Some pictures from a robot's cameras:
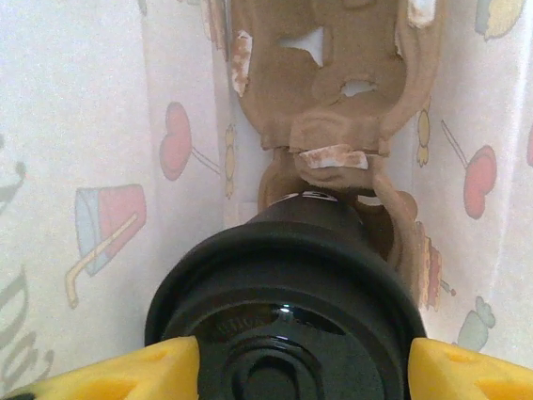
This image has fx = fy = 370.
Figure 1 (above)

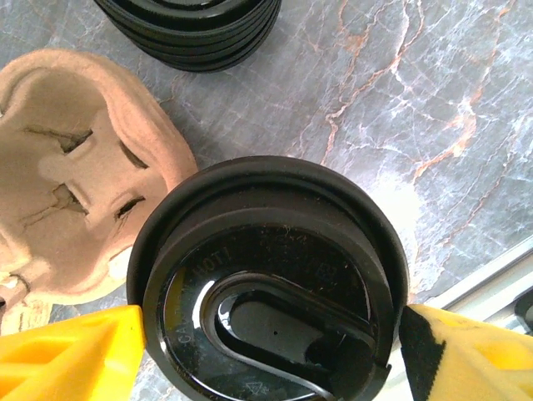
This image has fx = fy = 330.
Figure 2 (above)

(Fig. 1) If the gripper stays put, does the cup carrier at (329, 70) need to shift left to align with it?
Yes
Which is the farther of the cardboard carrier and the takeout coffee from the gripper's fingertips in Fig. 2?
The cardboard carrier
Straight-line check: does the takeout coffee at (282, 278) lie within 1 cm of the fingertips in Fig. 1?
No
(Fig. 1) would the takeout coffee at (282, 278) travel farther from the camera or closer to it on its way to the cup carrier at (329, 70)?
Farther
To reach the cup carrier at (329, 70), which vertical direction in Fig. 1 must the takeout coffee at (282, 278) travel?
Up
